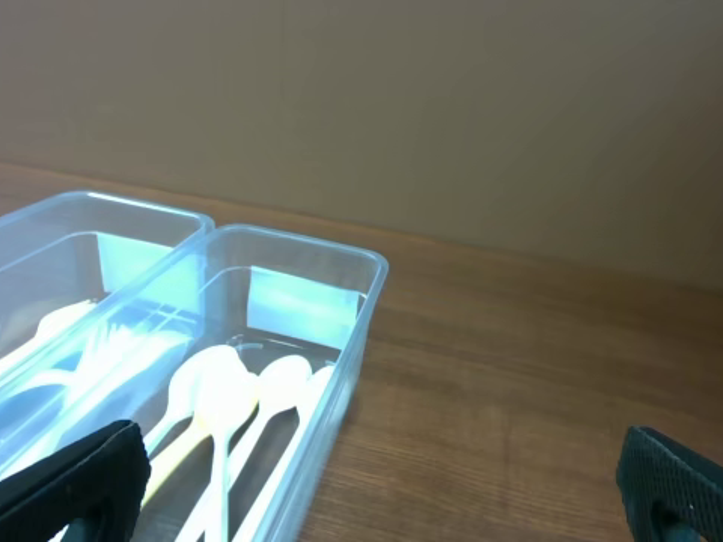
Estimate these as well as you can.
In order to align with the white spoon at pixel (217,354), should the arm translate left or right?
Left for the white spoon at pixel (217,354).
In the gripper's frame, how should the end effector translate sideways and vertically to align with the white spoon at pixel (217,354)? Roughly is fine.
The sideways and vertical offset from the gripper's axis to the white spoon at pixel (217,354) is 13 cm to the left and 14 cm down.
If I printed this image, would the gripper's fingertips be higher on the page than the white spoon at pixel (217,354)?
No.
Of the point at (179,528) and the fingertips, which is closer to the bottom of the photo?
The point at (179,528) is closer to the bottom edge than the fingertips.
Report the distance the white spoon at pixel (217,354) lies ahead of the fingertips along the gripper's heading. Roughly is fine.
The white spoon at pixel (217,354) is 23 cm ahead.
